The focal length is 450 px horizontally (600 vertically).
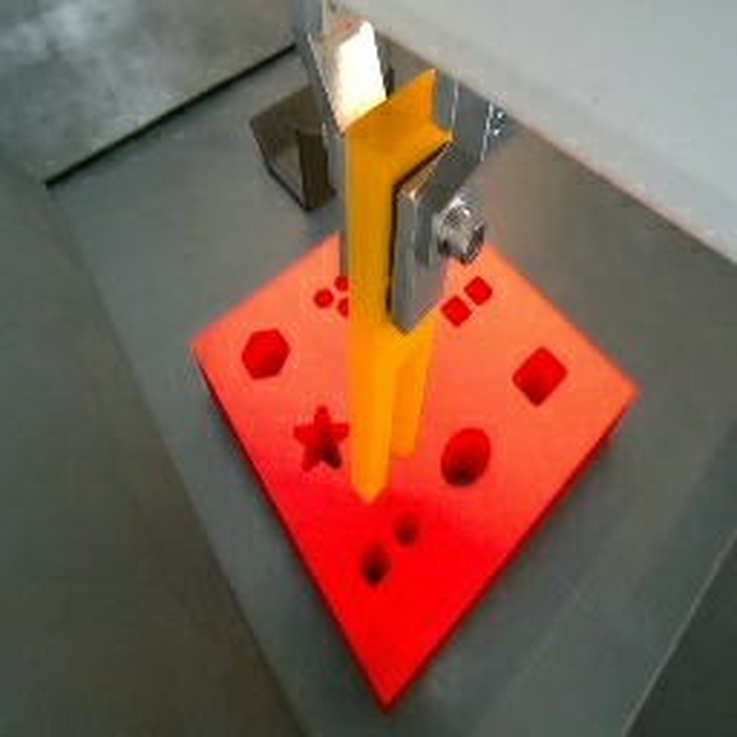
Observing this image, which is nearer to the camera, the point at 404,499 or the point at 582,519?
the point at 404,499

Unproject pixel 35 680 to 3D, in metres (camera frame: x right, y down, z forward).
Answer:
(-0.143, 0.102, 0.197)

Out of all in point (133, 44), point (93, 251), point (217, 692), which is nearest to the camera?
point (217, 692)

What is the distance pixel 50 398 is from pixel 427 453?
0.842 feet

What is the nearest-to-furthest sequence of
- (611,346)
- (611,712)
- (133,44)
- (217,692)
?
(217,692) → (611,712) → (611,346) → (133,44)

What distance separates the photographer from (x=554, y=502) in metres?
0.291

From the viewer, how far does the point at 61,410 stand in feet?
1.001

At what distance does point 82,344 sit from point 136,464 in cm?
10.6

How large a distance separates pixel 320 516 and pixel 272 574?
0.063 m

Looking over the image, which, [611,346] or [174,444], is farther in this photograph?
[611,346]

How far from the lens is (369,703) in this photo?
27.3 cm

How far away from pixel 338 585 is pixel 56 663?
0.138m

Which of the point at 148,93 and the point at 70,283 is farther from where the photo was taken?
the point at 148,93

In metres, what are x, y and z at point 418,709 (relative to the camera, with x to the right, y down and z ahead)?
(0.036, 0.154, 0.271)

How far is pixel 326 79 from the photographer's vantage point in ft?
0.374

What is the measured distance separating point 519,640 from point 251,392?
0.215 m

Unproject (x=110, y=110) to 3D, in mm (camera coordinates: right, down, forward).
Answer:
(-293, -230, 525)

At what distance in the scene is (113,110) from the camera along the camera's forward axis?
0.526 metres

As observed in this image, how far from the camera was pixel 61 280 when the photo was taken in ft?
1.310

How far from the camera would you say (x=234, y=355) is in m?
0.331

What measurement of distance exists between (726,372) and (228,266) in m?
0.447

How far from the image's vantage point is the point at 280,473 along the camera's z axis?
0.288m

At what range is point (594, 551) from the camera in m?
0.309
